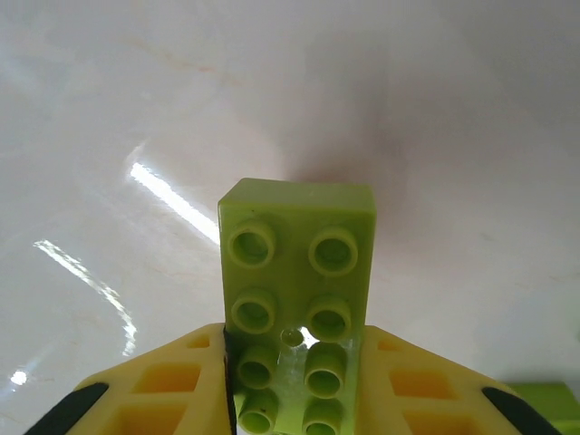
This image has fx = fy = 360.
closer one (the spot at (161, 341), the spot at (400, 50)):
the spot at (400, 50)
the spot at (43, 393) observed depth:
208 mm
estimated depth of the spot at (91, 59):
128 mm
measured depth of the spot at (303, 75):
120 mm
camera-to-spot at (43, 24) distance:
126 mm
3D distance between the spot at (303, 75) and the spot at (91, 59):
77 mm
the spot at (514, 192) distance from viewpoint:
126 mm
